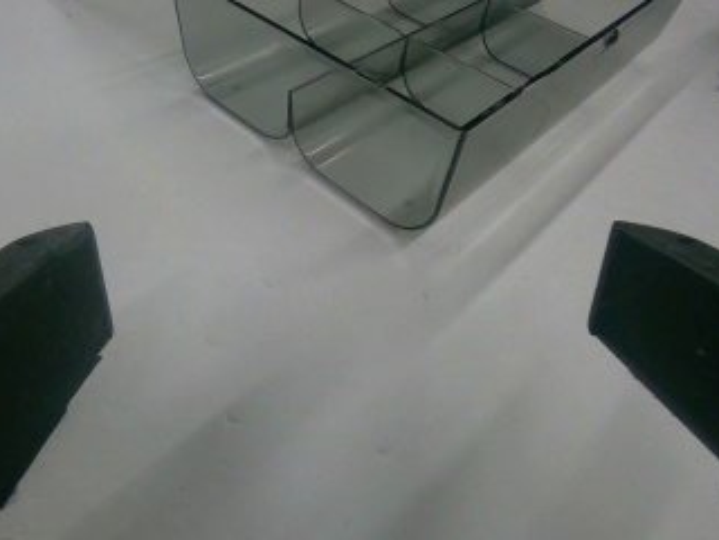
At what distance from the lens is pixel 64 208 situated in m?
0.15

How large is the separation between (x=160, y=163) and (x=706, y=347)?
6.30 inches

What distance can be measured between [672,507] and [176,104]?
7.92 inches

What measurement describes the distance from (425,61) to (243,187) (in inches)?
4.30

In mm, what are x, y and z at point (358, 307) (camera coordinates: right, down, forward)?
(-1, 11, 141)

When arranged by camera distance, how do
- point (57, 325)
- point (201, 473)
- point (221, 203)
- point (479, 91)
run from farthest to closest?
point (479, 91) > point (221, 203) > point (201, 473) > point (57, 325)

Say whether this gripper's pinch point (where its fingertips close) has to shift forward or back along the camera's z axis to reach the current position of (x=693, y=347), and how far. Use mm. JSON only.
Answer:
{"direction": "back", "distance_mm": 47}

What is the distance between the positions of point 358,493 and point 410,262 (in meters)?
0.07

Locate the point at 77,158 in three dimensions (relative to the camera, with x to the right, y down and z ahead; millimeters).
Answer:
(-98, -39, 162)

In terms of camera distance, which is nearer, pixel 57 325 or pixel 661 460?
pixel 57 325

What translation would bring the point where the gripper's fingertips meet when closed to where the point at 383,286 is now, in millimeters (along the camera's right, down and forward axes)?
(10, 10, 39)

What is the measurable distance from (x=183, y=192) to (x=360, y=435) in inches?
3.83

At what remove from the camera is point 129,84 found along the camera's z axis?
0.19 m

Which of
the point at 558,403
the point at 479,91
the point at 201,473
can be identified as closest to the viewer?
the point at 201,473

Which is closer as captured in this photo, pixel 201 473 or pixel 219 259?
pixel 201 473

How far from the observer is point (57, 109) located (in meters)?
0.18

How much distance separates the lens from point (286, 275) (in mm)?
144

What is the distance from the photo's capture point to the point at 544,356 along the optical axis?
13.9 centimetres

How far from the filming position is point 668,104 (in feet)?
0.77

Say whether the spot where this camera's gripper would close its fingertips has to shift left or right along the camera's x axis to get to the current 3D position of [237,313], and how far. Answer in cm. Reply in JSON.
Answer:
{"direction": "left", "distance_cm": 3.1}

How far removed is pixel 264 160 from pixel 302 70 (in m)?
0.04

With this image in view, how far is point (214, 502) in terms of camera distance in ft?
0.34

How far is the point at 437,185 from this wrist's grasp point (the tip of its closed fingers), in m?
0.04

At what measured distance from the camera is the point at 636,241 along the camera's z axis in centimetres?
6.7

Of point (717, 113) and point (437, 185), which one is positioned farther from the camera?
point (717, 113)

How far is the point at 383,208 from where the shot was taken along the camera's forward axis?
165 millimetres

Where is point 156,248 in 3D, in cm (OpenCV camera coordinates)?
(-6.1, -0.6, 14.3)
